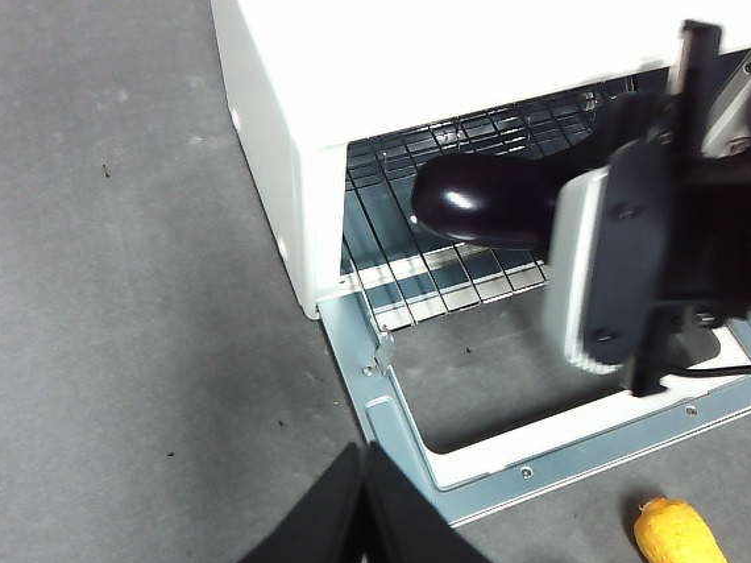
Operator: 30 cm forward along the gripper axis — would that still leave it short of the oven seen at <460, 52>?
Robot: No
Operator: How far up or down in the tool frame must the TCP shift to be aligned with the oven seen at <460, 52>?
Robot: Up by 8.8 cm
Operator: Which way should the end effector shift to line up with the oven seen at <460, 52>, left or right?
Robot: Right
